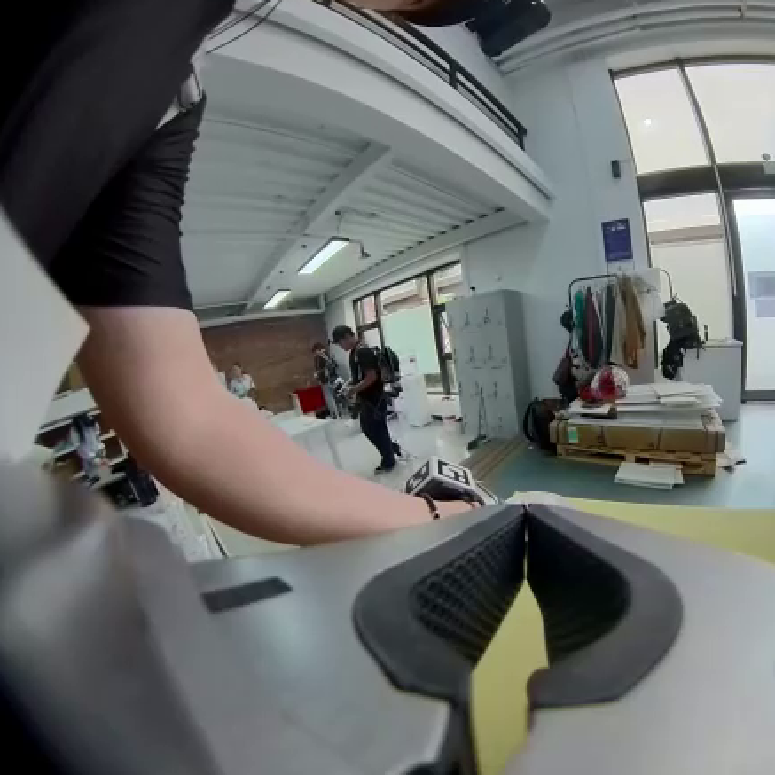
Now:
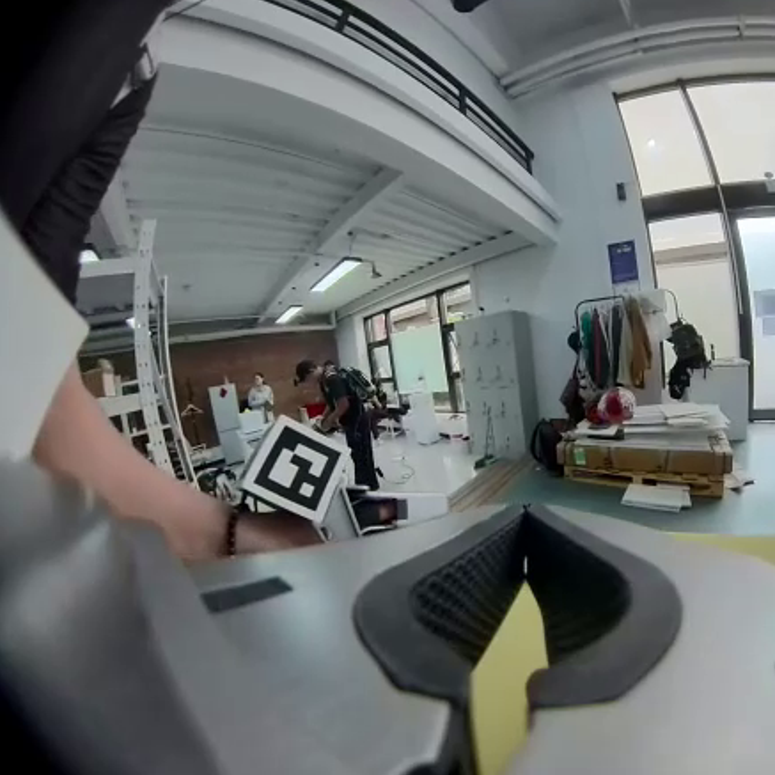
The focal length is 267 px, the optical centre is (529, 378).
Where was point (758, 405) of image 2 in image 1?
[750, 386]
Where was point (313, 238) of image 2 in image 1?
[299, 219]
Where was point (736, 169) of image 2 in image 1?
[733, 150]
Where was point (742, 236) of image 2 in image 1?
[738, 218]
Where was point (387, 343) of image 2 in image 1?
[377, 325]
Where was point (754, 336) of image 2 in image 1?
[748, 317]
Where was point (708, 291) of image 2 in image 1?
[702, 273]
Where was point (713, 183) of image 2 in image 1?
[710, 163]
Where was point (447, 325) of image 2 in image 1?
[438, 306]
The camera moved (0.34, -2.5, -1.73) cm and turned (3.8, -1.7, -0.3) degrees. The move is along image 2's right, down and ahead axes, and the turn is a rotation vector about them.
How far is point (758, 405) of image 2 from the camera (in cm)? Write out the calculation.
Same point in image 1: (750, 386)
Lens distortion: too large to triangulate
Depth: about 245.6 cm
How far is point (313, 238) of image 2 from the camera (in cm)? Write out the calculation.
Same point in image 1: (299, 219)
Lens distortion: too large to triangulate
Depth: about 218.8 cm
